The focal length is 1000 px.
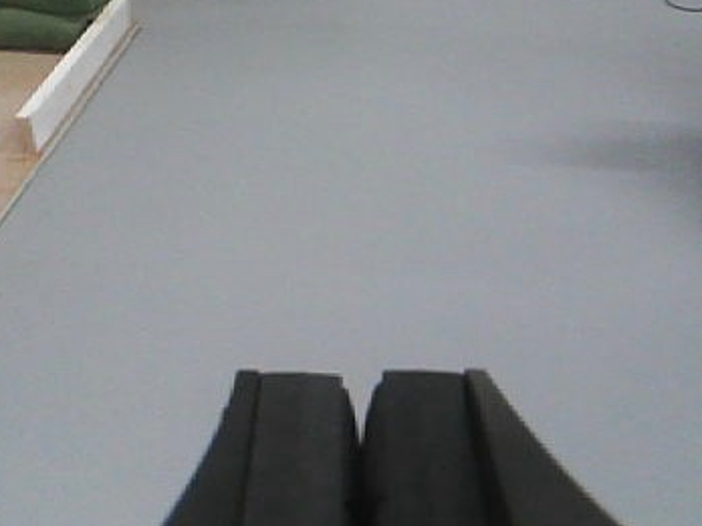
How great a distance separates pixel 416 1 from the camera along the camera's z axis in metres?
2.681

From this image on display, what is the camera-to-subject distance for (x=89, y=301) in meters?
1.617

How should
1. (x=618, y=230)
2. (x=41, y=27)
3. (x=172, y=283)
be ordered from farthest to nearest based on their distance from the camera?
(x=41, y=27), (x=618, y=230), (x=172, y=283)

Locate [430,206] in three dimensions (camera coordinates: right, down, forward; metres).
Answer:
(0.147, -0.105, 1.856)

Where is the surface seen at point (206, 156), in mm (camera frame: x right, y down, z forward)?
(-290, -214, 1991)

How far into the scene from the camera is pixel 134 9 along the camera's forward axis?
2.598 m

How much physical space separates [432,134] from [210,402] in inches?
34.78

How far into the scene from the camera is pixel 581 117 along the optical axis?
84.66 inches

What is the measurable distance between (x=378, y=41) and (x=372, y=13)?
7.55 inches

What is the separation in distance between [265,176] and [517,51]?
0.836 m

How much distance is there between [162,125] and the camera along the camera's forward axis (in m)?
2.088

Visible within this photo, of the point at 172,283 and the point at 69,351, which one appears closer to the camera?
the point at 69,351

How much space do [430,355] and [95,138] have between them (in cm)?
91.7

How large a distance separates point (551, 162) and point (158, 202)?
77.7 cm

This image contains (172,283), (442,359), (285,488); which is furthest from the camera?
(172,283)

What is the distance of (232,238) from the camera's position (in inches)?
69.40

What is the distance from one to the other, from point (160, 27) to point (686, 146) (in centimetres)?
131.2

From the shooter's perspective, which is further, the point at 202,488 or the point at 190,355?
the point at 190,355

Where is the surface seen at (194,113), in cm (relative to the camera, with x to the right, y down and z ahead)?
(-33.7, -32.1, 213.1)

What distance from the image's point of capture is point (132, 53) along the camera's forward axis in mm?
2379

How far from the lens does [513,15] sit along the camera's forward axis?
2612 mm

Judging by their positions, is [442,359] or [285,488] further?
[442,359]

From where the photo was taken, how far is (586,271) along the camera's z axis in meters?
1.703
